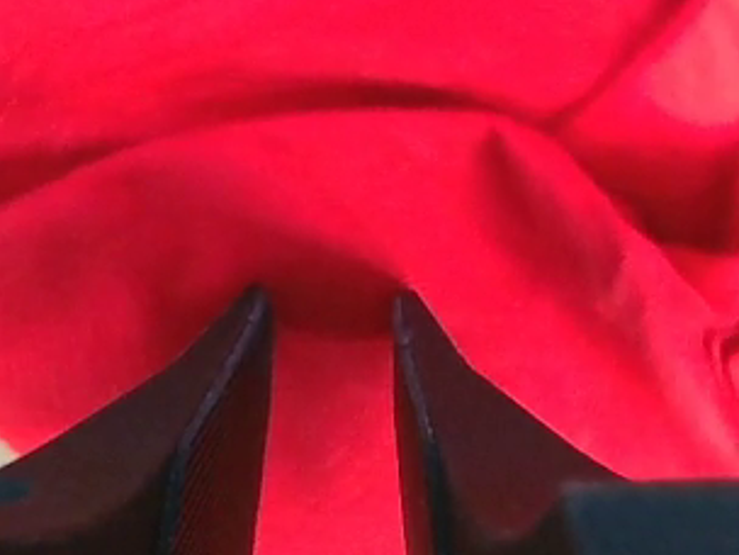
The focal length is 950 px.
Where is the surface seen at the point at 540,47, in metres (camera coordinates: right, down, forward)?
(0.024, -0.033, 0.133)

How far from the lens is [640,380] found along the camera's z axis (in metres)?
0.160

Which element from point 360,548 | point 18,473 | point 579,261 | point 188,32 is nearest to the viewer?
point 18,473

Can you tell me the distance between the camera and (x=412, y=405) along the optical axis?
0.331 ft

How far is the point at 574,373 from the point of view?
15.9 cm

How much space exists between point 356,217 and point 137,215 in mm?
31

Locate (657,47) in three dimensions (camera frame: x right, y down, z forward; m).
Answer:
(0.042, -0.033, 0.136)

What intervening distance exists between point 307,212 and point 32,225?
38 millimetres

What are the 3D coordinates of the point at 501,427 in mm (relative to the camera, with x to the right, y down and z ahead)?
(12, 14, 92)

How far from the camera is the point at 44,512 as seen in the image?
2.70 inches

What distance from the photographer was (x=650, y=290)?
150 mm

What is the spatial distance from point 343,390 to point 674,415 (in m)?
0.056

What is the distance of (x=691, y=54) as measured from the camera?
0.137 metres

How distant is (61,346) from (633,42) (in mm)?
95

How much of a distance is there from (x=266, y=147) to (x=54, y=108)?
29 mm

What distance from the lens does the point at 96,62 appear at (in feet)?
0.405

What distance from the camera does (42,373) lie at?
0.144m

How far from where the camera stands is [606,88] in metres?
0.138

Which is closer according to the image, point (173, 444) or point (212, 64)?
point (173, 444)

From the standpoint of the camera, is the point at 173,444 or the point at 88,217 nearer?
the point at 173,444

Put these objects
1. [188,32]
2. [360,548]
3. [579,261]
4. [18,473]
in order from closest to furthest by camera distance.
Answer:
1. [18,473]
2. [188,32]
3. [579,261]
4. [360,548]

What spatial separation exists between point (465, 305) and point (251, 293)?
3.4cm

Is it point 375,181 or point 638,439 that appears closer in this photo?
point 375,181
